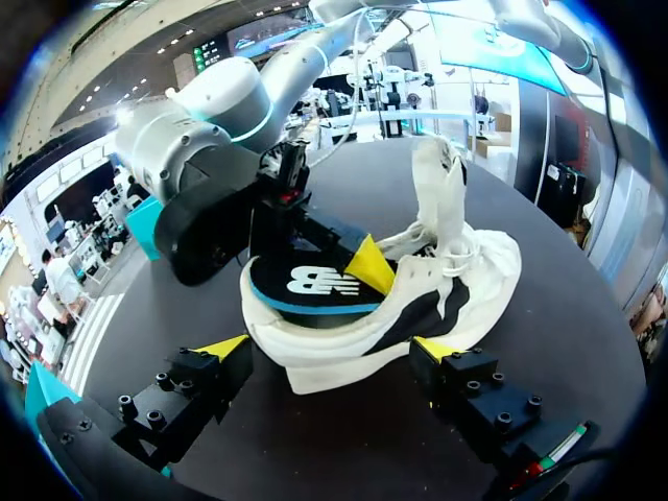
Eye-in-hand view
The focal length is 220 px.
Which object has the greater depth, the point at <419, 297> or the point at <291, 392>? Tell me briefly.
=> Looks like the point at <291, 392>.
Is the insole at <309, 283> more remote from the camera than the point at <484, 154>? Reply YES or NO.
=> NO
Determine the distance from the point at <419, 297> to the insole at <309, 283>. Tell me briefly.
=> Around 7.3 cm, point to point.
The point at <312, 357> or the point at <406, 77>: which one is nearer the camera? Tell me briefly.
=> The point at <312, 357>, I think.
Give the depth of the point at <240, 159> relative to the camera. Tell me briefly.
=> I'd say 14.7 cm.
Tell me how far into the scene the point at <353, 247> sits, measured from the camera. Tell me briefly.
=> Roughly 14.0 cm from the viewpoint.
